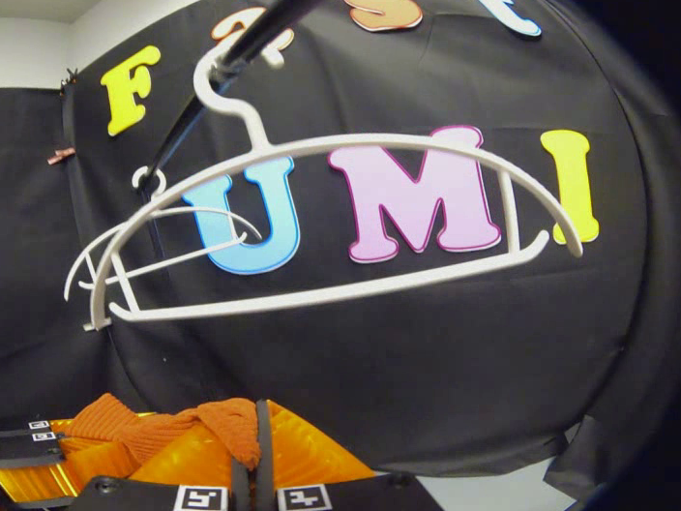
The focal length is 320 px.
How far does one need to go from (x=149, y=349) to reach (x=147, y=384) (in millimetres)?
184

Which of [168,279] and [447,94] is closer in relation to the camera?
[447,94]

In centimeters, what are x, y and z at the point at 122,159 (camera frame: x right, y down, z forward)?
(-65.4, -36.1, 74.1)

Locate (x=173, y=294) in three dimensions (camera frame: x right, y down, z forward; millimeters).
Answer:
(-493, 135, 816)

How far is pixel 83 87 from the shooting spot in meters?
0.695

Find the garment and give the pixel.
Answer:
[168, 427]

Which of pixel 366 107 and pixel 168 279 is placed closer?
pixel 366 107

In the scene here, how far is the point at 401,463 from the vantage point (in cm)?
91.1

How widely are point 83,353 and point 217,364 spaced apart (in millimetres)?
487

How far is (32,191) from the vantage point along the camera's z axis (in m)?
0.623

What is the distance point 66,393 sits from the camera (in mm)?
609

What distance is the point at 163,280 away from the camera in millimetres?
804

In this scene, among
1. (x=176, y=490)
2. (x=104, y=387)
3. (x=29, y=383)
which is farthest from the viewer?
(x=104, y=387)

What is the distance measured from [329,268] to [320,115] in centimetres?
42.6

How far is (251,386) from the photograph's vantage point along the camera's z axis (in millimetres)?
849

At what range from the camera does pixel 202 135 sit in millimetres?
726

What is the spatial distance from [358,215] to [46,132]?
1.190 meters

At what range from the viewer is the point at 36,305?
0.594 m
